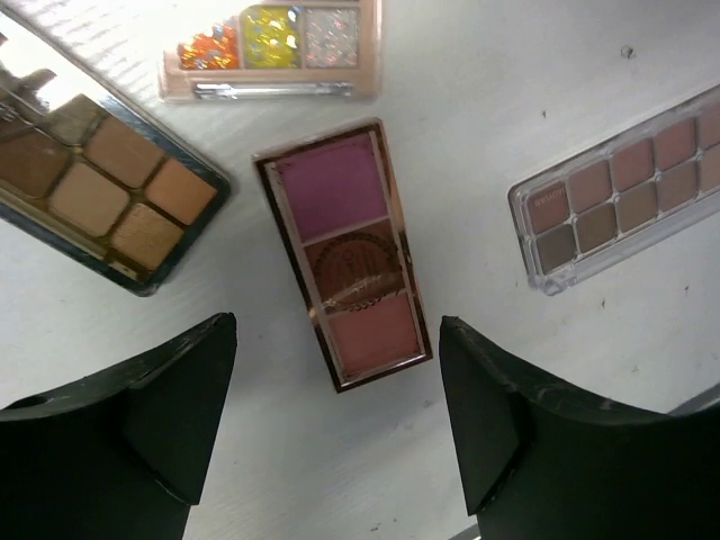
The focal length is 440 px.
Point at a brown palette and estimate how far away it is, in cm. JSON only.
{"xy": [96, 186], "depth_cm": 14.0}
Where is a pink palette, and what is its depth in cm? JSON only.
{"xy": [343, 253], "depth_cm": 17.0}
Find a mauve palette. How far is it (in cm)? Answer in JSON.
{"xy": [624, 186], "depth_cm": 18.7}
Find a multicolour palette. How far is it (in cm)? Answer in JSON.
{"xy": [271, 46], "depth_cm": 13.7}
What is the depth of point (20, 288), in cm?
15.2
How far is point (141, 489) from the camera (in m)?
0.085
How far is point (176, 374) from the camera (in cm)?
10.0
